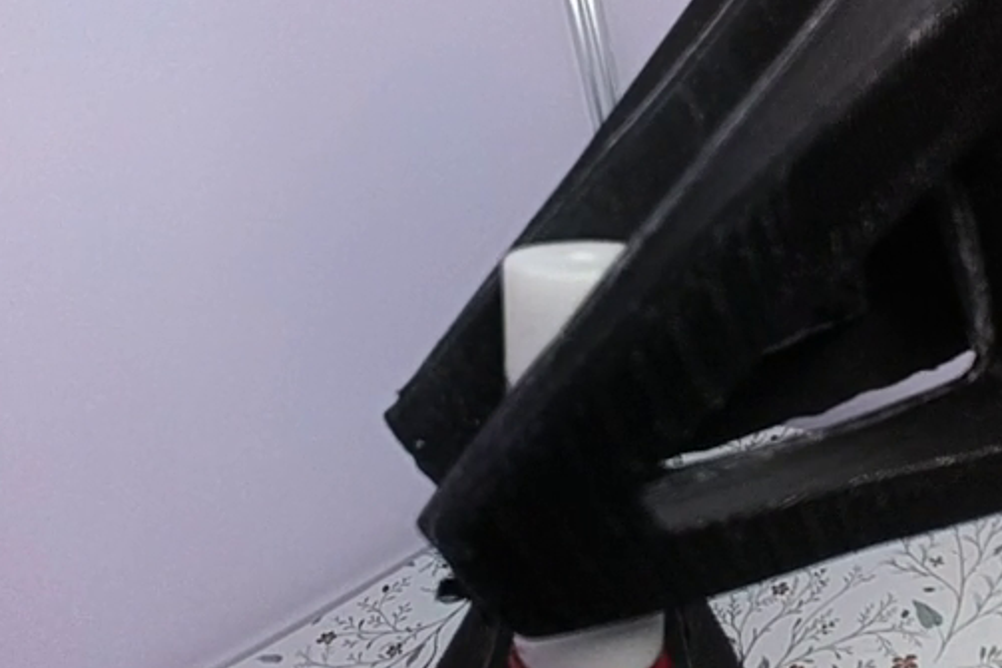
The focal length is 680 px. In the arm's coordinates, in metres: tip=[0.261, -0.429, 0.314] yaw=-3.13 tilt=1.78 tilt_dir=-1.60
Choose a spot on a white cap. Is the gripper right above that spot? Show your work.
White cap: pixel (548, 278)
Where the gripper would land: below the picture
Gap right in the picture: about 0.008 m
Gap up in the picture: about -0.021 m (measured parallel to the ground, though from here the point appears above the landing spot)
Picture right, in the arm's axes = (cos(yaw), sin(yaw)) = (cos(-3.13), sin(-3.13)) = (-1.000, -0.012)
Picture up, in the arm's axes = (-sin(yaw), cos(yaw)) = (0.012, -1.000)
Move = gap right * picture right + gap up * picture up = 0.008 * (-1.000, -0.012) + (-0.021) * (0.012, -1.000) = (-0.008, 0.021) m
Goal = tip + move = (0.261, -0.429) + (-0.008, 0.021) = (0.253, -0.408) m
Distance to move = sqrt((-0.008)^2 + 0.021^2) = 0.022 m
Lined up (within 0.02 m)? 0.022 >= 0.02, so no
